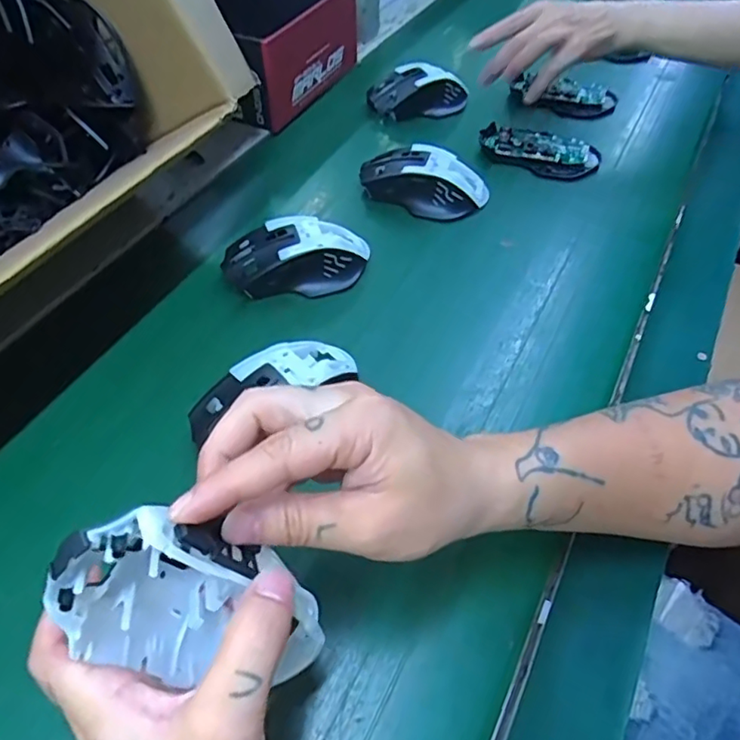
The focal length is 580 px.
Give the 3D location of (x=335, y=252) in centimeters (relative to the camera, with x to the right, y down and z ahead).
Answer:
(-2.6, -9.0, 44.8)

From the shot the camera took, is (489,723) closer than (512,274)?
Yes

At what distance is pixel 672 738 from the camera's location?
38.3 cm

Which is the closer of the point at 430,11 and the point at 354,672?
the point at 354,672

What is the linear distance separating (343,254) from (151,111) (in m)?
0.187

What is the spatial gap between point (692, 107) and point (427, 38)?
1.174 feet

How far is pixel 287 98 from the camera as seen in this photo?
600mm

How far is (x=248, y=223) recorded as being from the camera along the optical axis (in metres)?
0.556

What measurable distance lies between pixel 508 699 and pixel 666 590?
0.225 m

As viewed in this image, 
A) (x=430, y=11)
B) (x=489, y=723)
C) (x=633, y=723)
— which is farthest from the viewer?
(x=430, y=11)

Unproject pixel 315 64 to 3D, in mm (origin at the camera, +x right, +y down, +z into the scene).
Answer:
(-59, -327, 623)

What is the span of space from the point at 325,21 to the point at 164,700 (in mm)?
642

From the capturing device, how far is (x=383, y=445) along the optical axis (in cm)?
23.4

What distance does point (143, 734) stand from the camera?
0.197 metres

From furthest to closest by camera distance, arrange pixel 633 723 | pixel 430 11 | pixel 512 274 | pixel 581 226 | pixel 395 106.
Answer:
pixel 430 11 > pixel 395 106 > pixel 581 226 > pixel 512 274 > pixel 633 723

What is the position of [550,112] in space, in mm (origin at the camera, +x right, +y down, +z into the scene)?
(195, -280, 631)

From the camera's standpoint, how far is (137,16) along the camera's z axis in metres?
0.402

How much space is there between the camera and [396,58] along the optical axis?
0.760 meters

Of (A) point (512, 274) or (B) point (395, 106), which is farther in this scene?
(B) point (395, 106)

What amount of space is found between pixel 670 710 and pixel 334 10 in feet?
2.314

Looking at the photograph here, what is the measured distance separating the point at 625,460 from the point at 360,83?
0.533 metres

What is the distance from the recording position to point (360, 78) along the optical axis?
0.666 metres

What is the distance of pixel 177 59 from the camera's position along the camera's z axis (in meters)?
0.412
